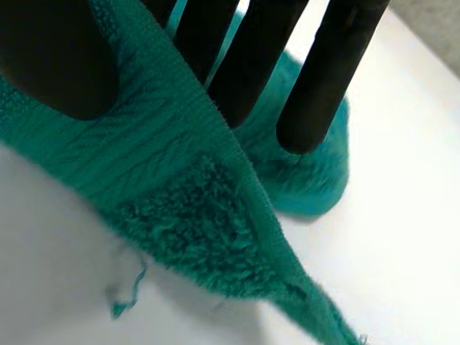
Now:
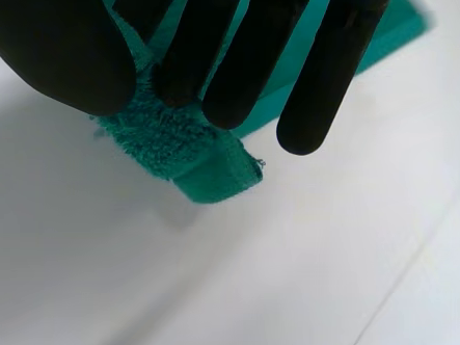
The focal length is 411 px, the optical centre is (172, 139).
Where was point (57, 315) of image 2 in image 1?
out of view
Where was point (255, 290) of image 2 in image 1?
out of view
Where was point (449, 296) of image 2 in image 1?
out of view
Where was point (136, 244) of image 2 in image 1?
out of view
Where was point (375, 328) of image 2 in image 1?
out of view
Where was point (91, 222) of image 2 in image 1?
out of view
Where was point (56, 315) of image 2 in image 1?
out of view
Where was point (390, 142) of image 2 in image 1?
out of view
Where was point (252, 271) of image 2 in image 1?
out of view
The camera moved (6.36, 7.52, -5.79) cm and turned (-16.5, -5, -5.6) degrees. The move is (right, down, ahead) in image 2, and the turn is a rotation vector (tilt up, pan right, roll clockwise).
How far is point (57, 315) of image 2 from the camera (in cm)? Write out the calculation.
In image 1: out of view, so can't triangulate
Depth by eye ~ 18.0 cm
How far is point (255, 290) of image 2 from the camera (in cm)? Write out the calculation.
In image 1: out of view, so can't triangulate
Depth by eye ~ 22.6 cm
